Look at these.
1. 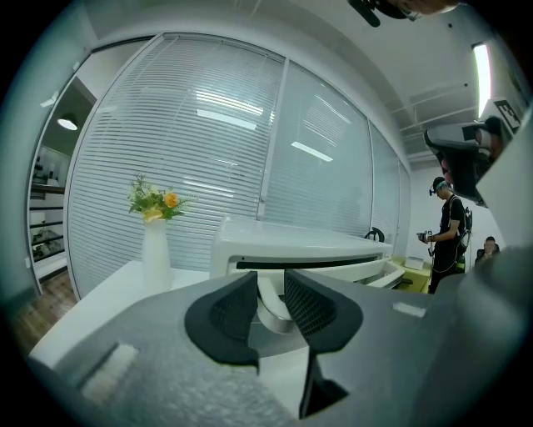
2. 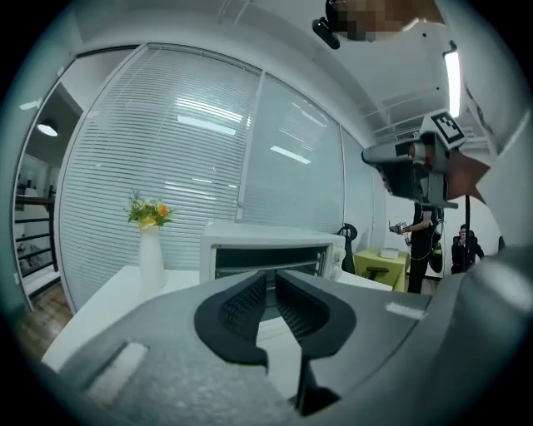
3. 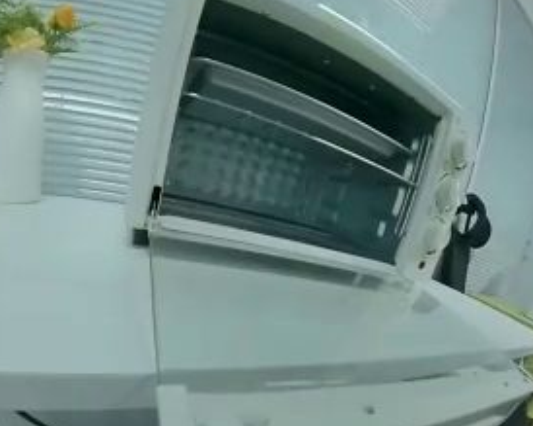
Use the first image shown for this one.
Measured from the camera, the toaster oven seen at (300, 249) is 0.15 metres away.
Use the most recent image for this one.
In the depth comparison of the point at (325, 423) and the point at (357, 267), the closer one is the point at (325, 423).
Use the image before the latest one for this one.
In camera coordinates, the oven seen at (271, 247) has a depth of 0.27 metres.
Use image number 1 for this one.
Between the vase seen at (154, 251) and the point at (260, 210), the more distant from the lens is the point at (260, 210).
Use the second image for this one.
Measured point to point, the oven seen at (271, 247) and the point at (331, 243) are 0.20 metres apart.
